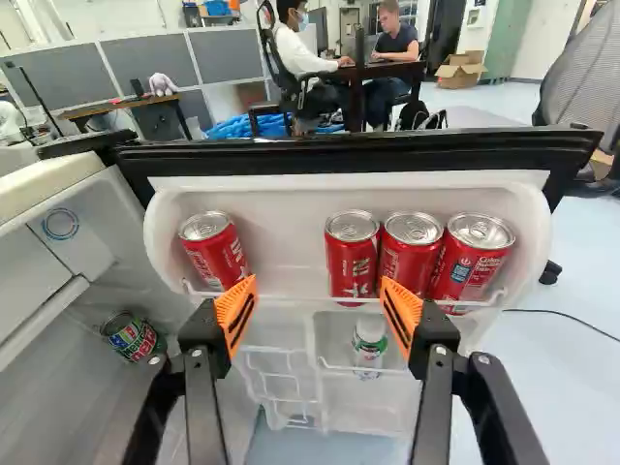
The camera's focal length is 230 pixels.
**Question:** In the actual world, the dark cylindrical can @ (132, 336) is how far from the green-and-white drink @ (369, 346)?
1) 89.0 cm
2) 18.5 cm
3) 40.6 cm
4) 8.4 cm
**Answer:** 3

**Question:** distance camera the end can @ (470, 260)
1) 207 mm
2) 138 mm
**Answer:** 1

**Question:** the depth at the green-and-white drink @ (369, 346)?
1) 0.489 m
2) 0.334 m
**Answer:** 2

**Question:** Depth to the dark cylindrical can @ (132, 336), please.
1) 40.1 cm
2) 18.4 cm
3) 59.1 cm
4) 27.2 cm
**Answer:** 1

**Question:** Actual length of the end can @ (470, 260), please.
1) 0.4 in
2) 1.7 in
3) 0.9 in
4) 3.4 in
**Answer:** 4

